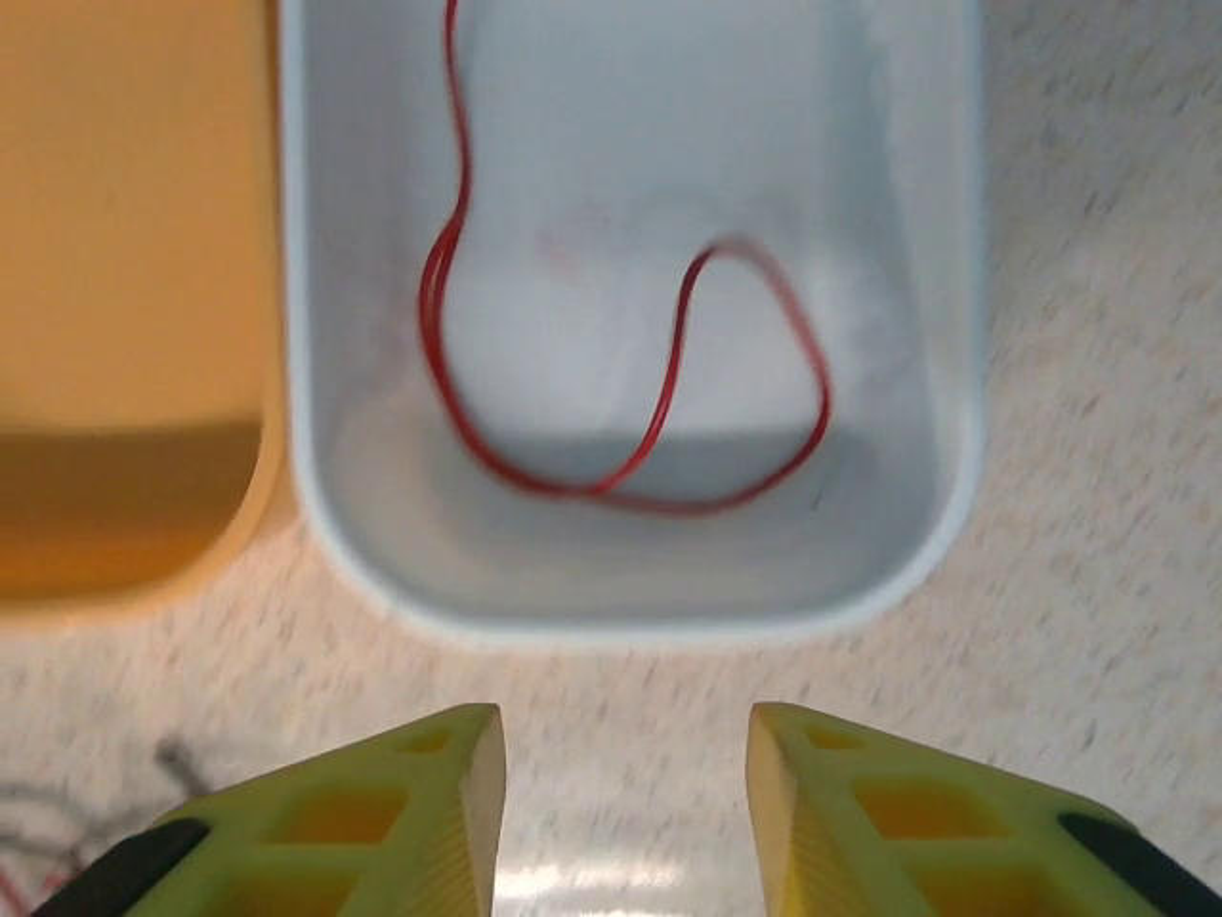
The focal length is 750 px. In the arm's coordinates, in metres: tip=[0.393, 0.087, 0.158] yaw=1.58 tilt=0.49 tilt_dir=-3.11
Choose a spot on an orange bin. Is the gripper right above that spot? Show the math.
Orange bin: pixel (142, 363)
Where the gripper would land: (627, 627)
Offset right in the image ~ -0.156 m
Offset up in the image ~ 0.074 m
Image right, in the arm's axes = (cos(yaw), sin(yaw)) = (cos(1.58), sin(1.58)) = (-0.009, 1.000)
Image up, in the arm's axes = (-sin(yaw), cos(yaw)) = (-1.000, -0.009)
Move = offset right * image right + offset up * image up = -0.156 * (-0.009, 1.000) + 0.074 * (-1.000, -0.009) = (-0.073, -0.157) m
Target = tip + move = (0.393, 0.087) + (-0.073, -0.157) = (0.320, -0.070) m
Distance to move = sqrt((-0.073)**2 + (-0.157)**2) = 0.173 m
Lined up (within 0.02 m)? 0.173 >= 0.02, so no
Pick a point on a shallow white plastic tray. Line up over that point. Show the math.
Shallow white plastic tray: pixel (646, 128)
Where the gripper would land: (627, 627)
Offset right in the image ~ 0.007 m
Offset up in the image ~ 0.146 m
Image right, in the arm's axes = (cos(yaw), sin(yaw)) = (cos(1.58), sin(1.58)) = (-0.009, 1.000)
Image up, in the arm's axes = (-sin(yaw), cos(yaw)) = (-1.000, -0.009)
Move = offset right * image right + offset up * image up = 0.007 * (-0.009, 1.000) + 0.146 * (-1.000, -0.009) = (-0.146, 0.006) m
Target = tip + move = (0.393, 0.087) + (-0.146, 0.006) = (0.247, 0.093) m
Distance to move = sqrt((-0.146)**2 + 0.006**2) = 0.146 m
Lined up to begin with (within 0.02 m)? 0.146 >= 0.02, so no
